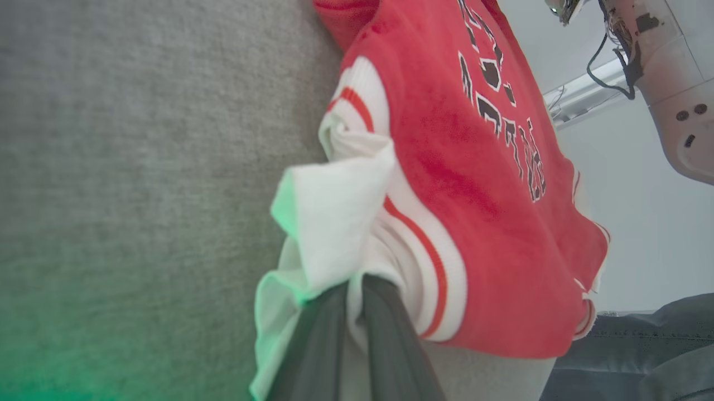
Q1. What's the 3D distance point (220, 76) to point (158, 266), in inches? Reply in plain English.
A1. The real-world distance between point (220, 76) and point (158, 266) is approximately 1.8in.

Q2. How distant is point (628, 356) from point (203, 151), in inches? Reply in plain English.
A2. The segment joining point (203, 151) and point (628, 356) has a length of 39.3in.

Q3. Range to point (175, 113), in inches? Reply in plain English.
A3. Along the camera's viewing axis, point (175, 113) is 2.4in out.

Q4. am i right that point (203, 151) is further from camera than point (299, 19)
(yes/no)
A4. no

Q5. So which is further, point (220, 76) or point (628, 356)? Reply in plain English.
A5. Comparing point (220, 76) with point (628, 356), the object at greater depth is point (628, 356).

